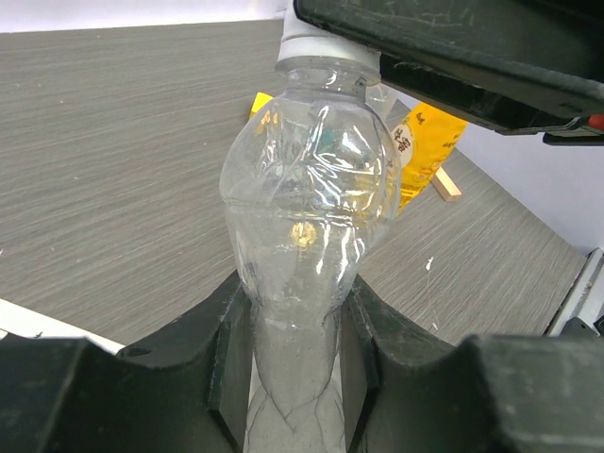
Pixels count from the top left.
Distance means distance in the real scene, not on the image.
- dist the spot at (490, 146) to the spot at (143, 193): 57.3 cm
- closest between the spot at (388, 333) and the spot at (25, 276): the spot at (388, 333)
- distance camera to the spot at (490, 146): 70.3 cm
